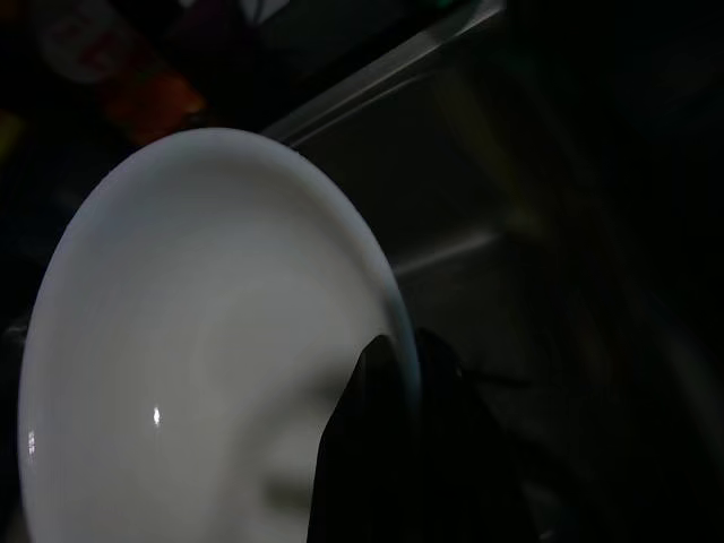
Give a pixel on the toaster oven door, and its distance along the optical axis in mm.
no toaster oven door in view
Which one is deeper in the image, point column 396, row 337 or point column 96, row 248?
point column 96, row 248
Distance between point column 76, row 225 and the bowl seen at column 204, row 363 please
Give it in mm. Just the number.
56
